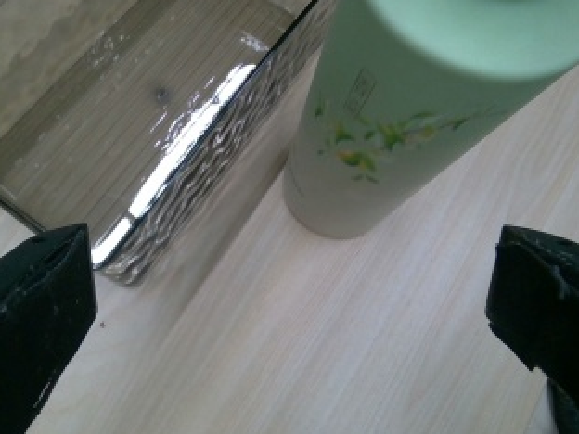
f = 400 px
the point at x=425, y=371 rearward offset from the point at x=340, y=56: 4.9 inches
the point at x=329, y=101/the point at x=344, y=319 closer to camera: The point at x=329, y=101
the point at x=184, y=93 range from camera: 12.1 inches
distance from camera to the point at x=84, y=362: 9.5 inches
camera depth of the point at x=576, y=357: 2.8 inches
